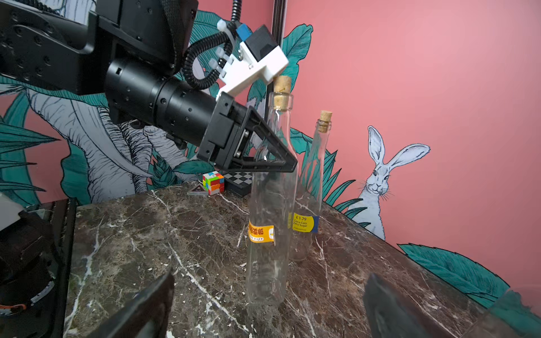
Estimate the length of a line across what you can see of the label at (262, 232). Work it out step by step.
True size ≈ 3.1 cm
Opposite edges: (248, 232), (273, 232)
Size in pixels = 273 - 248 = 25 px
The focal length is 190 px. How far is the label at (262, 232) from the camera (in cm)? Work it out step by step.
Depth = focal length * true size / size in pixels = 190 * 3.1 / 25 = 23.6 cm
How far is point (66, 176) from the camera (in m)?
0.546
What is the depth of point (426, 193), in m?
0.505
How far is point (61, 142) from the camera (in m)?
0.511
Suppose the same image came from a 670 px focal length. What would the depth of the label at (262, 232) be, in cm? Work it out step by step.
Depth = focal length * true size / size in pixels = 670 * 3.1 / 25 = 83.1 cm
